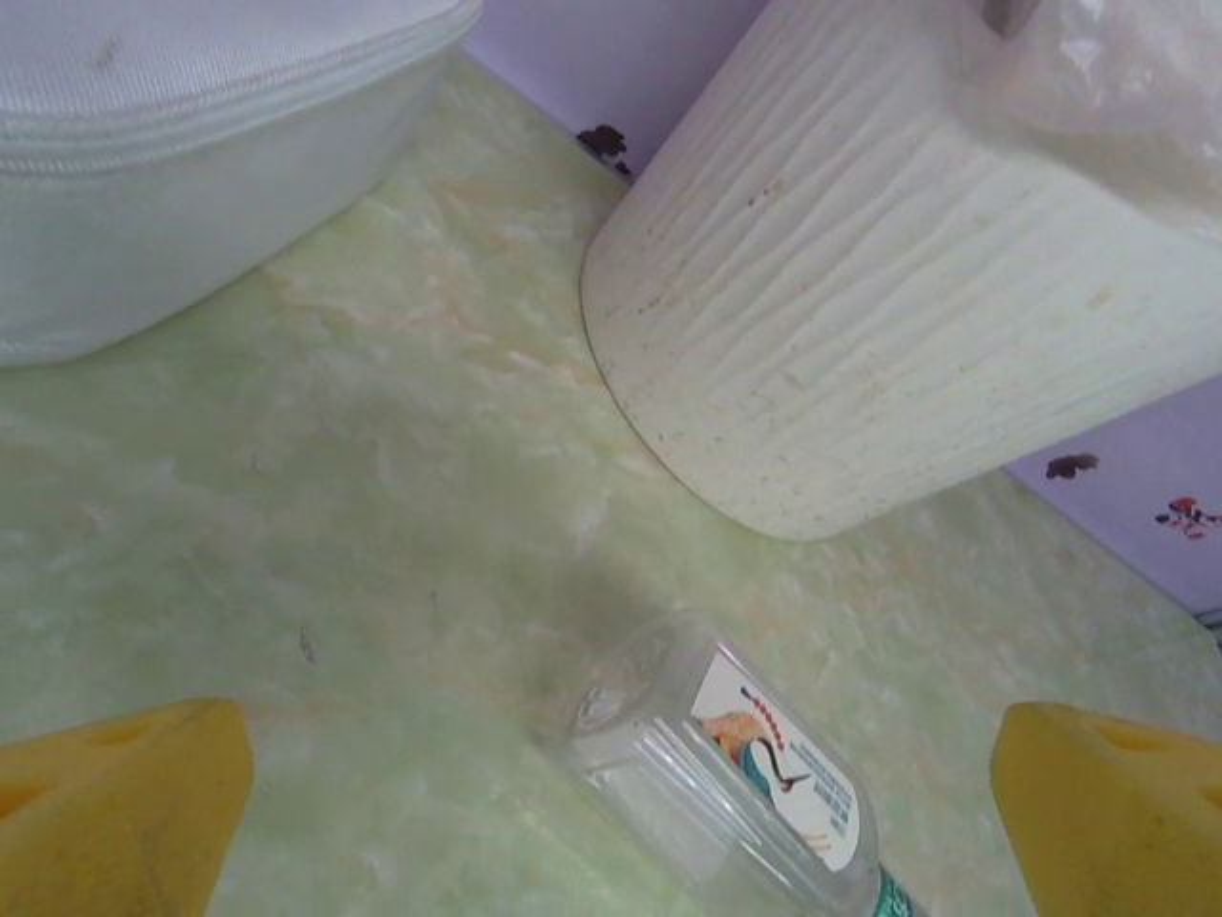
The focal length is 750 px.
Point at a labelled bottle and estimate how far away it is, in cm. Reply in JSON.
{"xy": [680, 740], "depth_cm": 22.2}
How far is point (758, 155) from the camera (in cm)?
27.9
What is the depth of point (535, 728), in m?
0.256
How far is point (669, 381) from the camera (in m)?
0.332
